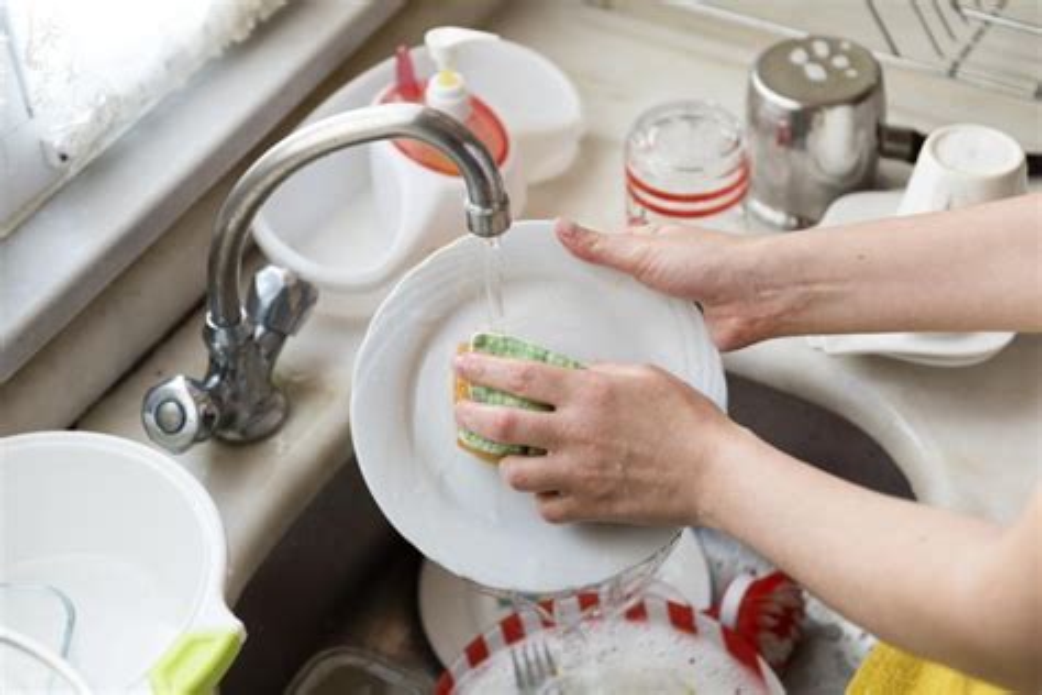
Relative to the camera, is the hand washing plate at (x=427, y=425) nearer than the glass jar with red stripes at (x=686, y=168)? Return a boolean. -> true
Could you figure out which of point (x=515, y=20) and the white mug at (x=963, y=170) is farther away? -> point (x=515, y=20)
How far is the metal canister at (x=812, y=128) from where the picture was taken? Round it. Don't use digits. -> five feet
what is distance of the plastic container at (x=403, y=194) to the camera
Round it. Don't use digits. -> five feet
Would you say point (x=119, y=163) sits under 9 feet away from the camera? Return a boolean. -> true
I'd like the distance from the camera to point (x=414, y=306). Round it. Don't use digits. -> five feet
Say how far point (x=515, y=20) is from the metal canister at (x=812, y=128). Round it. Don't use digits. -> one foot
